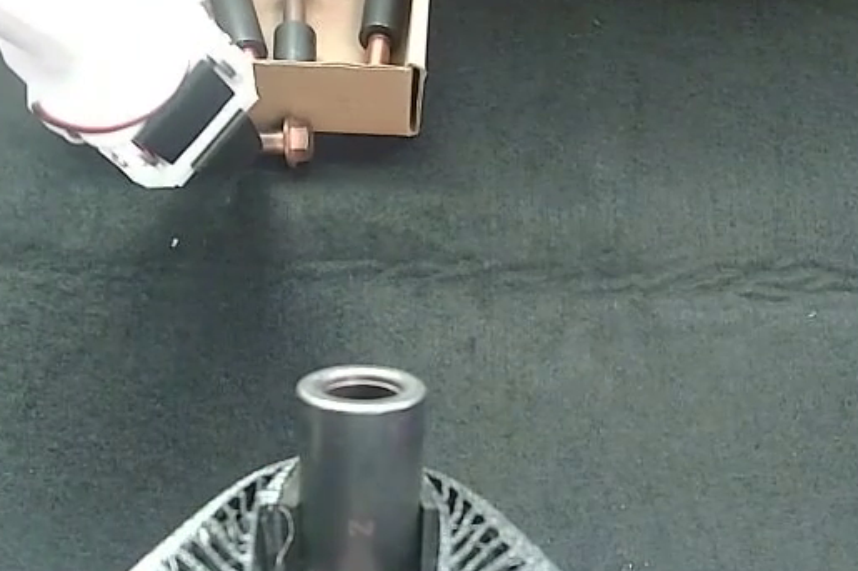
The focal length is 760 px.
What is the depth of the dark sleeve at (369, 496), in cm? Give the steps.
Actual span ≈ 1.9 cm
Endpoints: (300, 494), (420, 498)
Span in pixels = √((420 − 300)² + (498 − 494)²) = 120 px
Distance = focal length × actual span / span in pixels = 760 × 1.9 / 120 = 12.0 cm
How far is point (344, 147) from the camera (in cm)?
31.8
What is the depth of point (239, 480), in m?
0.272
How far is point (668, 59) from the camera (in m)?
0.333
